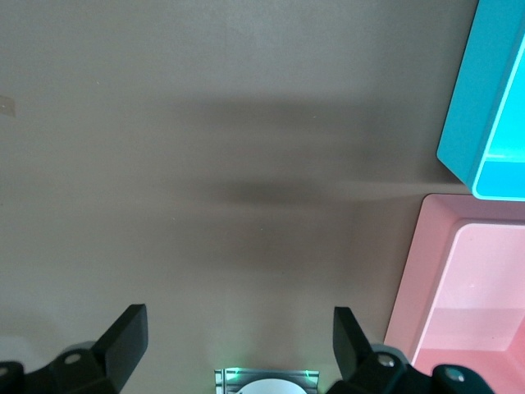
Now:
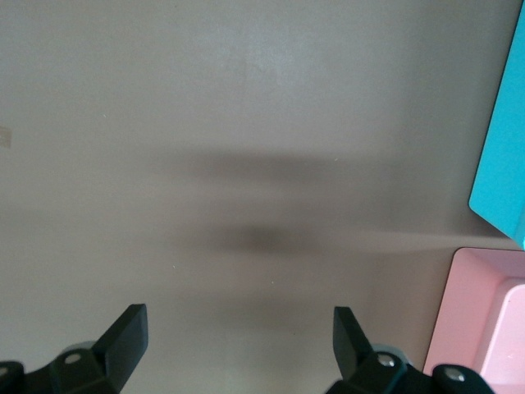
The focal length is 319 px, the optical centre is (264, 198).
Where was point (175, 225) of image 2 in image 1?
[172, 182]
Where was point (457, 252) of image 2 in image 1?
[425, 198]
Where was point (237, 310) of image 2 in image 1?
[232, 255]
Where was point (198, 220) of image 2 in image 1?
[192, 177]
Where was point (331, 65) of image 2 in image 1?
[308, 26]
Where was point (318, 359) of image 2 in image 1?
[305, 293]
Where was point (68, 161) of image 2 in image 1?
[70, 127]
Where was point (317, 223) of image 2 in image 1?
[300, 176]
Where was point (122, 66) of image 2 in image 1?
[110, 35]
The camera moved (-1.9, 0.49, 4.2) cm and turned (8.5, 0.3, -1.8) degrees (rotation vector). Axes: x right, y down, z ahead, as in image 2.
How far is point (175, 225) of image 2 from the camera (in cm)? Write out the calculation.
In image 1: (172, 182)
Lens distortion: small
Corrected for the turn = (172, 182) rotated by (-8.5, -0.3, 1.8) degrees = (170, 227)
Parallax in x = 170 - 175 = -5 px, too small to triangulate
Depth by eye ~ 38.5 cm
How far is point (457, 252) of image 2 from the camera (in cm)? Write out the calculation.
In image 1: (425, 198)
Lens distortion: small
Corrected for the turn = (425, 198) rotated by (-8.5, -0.3, 1.8) degrees = (424, 251)
Parallax in x = 424 - 457 = -33 px
Pixels from centre = 424 - 264 = 160 px
Depth = (focal length * move right - pixels from centre * move ahead) / parallax = (319 * (-1.9) - 160 * 4.2) / (-33) = (-606.1 - 672) / (-33) = -1278.1 / (-33) = 38.7 cm
